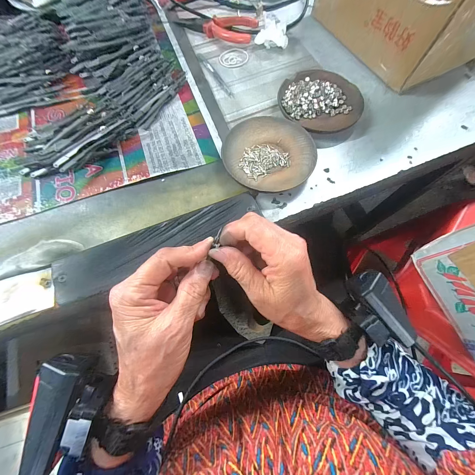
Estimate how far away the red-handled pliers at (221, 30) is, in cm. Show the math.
Edges: (173, 21), (257, 28)
True size across the line of sight ≈ 14.2 cm
Size in pixels = √((257 − 173)² + (28 − 21)²) = 84 px
Focal length ≈ 220 px
Distance from the camera = focal length × true size ÷ size in pixels = 220 × 14.2 ÷ 84 = 37.2 cm
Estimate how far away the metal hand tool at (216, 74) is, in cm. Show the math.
Edges: (197, 54), (232, 96)
True size across the line of sight ≈ 8.5 cm
Size in pixels = √((232 − 197)² + (96 − 54)²) = 55 px
Distance from the camera = focal length × true size ÷ size in pixels = 220 × 8.5 ÷ 55 = 34.0 cm
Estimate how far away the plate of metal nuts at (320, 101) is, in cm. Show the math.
Edges: (277, 101), (364, 101)
True size across the line of sight ≈ 12.3 cm
Size in pixels = 364 − 277 = 87 px
Distance from the camera = focal length × true size ÷ size in pixels = 220 × 12.3 ÷ 87 = 31.1 cm
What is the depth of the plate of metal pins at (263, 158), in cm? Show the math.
Edges: (221, 155), (317, 155)
True size across the line of sight ≈ 12.4 cm
Size in pixels = 317 − 221 = 96 px
Distance from the camera = focal length × true size ÷ size in pixels = 220 × 12.4 ÷ 96 = 28.4 cm
